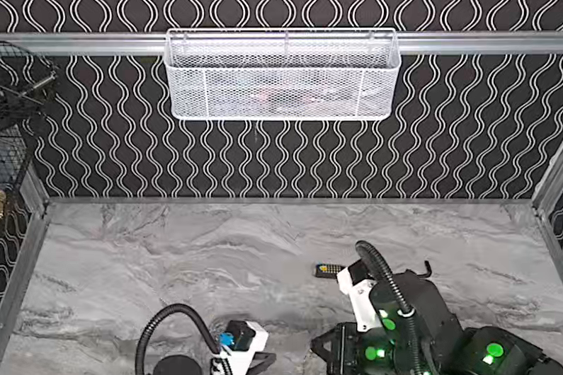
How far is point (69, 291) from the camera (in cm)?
106.9
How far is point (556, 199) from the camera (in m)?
1.221
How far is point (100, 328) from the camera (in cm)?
101.1
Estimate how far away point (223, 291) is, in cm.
107.0
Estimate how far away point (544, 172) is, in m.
1.200
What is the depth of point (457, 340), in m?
0.559
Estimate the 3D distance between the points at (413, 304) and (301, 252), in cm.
61.9
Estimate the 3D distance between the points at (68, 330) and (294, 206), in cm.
55.4
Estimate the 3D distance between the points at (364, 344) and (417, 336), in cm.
9.7
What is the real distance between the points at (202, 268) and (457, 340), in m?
0.644
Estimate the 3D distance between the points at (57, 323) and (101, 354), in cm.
12.1
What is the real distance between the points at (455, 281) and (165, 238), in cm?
62.1
